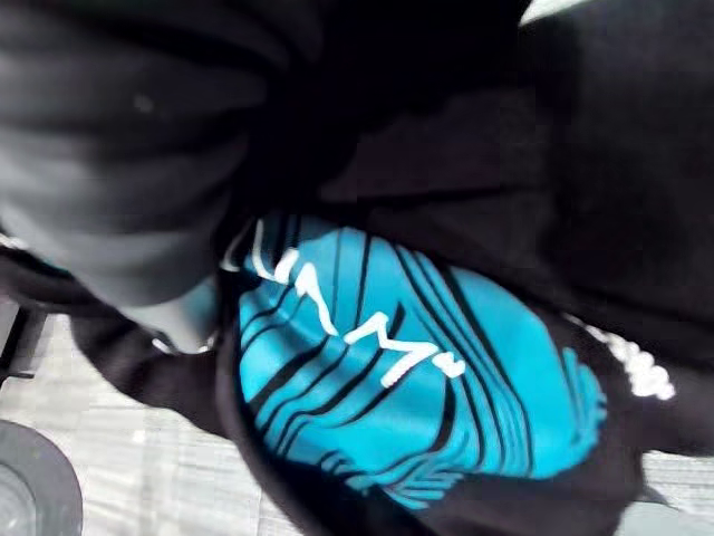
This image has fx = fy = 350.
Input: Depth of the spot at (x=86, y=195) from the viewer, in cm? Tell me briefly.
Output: Relative to the camera, the spot at (x=86, y=195) sits at a depth of 7.0 centimeters.
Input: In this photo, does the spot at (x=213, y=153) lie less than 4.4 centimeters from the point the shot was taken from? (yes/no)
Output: no
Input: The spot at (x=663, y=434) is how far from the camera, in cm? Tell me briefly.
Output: Relative to the camera, the spot at (x=663, y=434) sits at a depth of 13.5 centimeters.
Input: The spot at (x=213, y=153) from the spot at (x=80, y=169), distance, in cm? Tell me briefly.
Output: The distance separating the spot at (x=213, y=153) and the spot at (x=80, y=169) is roughly 2.6 centimeters.
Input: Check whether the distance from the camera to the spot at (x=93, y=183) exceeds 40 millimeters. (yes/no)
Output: yes
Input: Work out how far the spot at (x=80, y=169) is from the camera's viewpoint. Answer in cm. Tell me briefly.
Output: The camera sees the spot at (x=80, y=169) at a depth of 6.6 centimeters.
